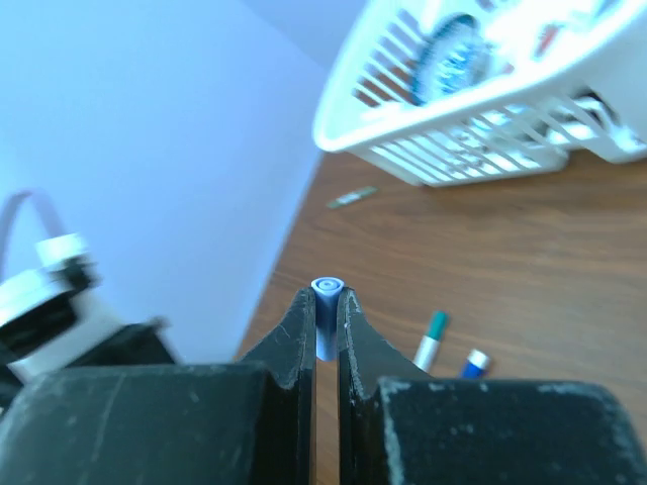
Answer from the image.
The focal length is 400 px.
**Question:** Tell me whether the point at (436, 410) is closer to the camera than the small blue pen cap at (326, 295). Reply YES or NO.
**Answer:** YES.

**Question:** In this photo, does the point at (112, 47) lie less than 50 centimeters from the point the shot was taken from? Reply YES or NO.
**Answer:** NO.

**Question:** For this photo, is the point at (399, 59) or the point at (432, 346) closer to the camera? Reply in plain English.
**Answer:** The point at (432, 346), by the look of it.

